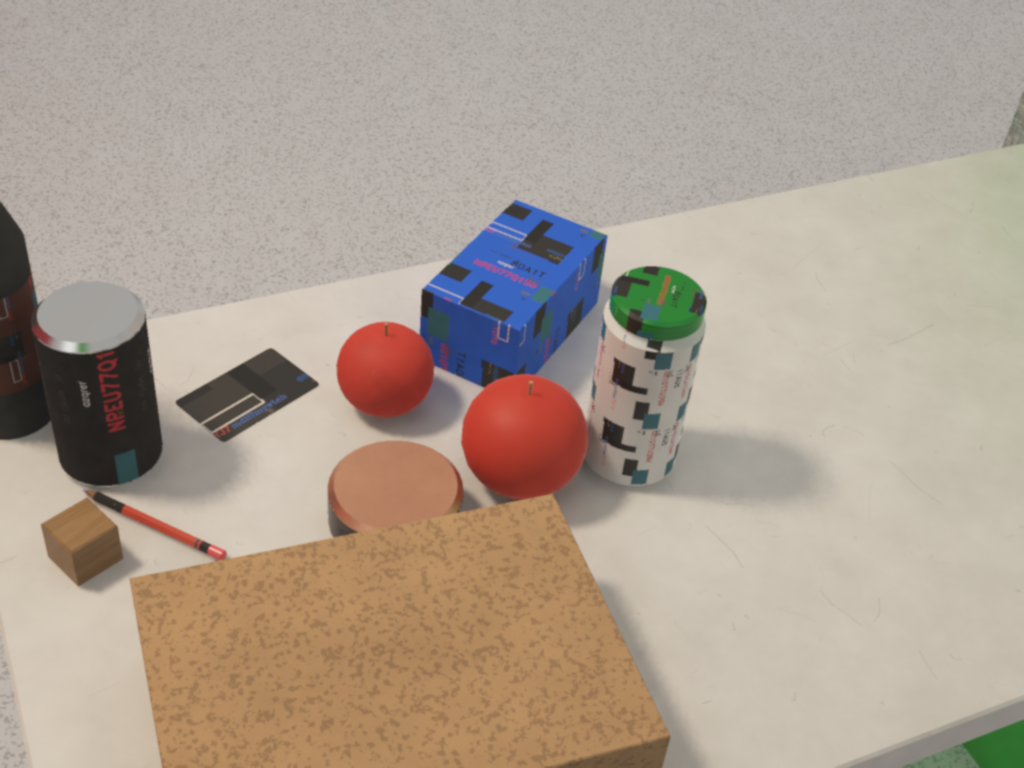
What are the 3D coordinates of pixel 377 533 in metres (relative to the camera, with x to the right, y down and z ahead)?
(-0.076, 0.084, 0.768)

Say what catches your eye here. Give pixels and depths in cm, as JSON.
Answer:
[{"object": "jar", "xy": [644, 374], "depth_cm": 83.7}, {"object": "can", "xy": [391, 487], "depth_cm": 84.5}]

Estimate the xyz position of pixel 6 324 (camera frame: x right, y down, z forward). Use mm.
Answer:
(-312, -37, 838)

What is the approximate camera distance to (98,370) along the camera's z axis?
80.3 centimetres

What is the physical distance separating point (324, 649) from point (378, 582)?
5.2cm

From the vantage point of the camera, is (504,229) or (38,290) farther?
(38,290)

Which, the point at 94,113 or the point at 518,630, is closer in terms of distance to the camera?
the point at 518,630

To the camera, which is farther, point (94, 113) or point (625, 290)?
point (94, 113)

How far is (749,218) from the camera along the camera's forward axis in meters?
1.16

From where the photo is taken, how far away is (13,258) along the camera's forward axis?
2.684ft

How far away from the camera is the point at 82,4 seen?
9.074 feet

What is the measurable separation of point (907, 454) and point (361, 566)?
0.42 m

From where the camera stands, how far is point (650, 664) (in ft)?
2.64

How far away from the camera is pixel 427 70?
2.68 m

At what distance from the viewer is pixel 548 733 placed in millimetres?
680

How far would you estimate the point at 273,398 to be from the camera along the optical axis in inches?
37.19

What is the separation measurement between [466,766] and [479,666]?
59 mm

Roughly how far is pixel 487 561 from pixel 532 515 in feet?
0.15
